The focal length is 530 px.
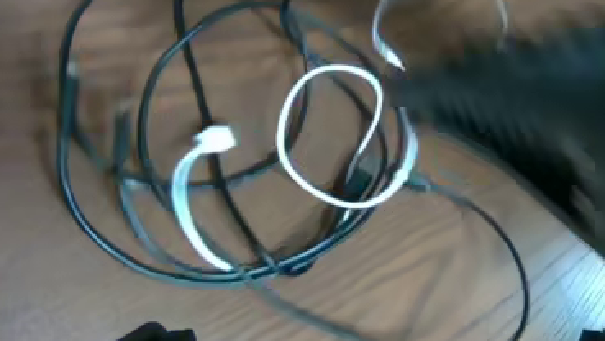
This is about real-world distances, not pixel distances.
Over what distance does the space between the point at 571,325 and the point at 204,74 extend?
396 millimetres

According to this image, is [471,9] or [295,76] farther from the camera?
[471,9]

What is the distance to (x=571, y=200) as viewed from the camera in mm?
115

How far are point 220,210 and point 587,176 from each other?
0.272m

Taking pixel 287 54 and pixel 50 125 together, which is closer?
pixel 50 125

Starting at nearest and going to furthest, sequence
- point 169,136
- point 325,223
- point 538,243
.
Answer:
1. point 169,136
2. point 325,223
3. point 538,243

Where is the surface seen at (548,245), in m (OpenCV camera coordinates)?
(0.239, 0.073, 0.490)

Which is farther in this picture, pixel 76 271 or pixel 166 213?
pixel 166 213

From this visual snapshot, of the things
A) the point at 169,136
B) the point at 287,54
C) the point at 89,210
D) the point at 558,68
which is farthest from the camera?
the point at 287,54

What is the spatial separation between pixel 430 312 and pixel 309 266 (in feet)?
0.362

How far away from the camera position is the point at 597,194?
0.106m

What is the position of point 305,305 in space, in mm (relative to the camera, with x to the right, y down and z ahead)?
(3, 90, 360)

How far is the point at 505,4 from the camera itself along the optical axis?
0.569 metres

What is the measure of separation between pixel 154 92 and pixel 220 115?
4.3 cm

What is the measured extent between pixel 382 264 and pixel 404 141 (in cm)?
10.7

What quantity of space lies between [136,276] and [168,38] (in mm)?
155

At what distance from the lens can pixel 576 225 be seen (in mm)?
117

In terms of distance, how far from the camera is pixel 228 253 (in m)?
0.346

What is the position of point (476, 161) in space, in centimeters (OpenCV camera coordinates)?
(16.0, -0.8, 47.3)

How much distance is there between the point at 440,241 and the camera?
42.8cm

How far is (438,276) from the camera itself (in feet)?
1.368

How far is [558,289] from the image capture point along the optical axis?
479 millimetres

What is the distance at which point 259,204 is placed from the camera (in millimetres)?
365
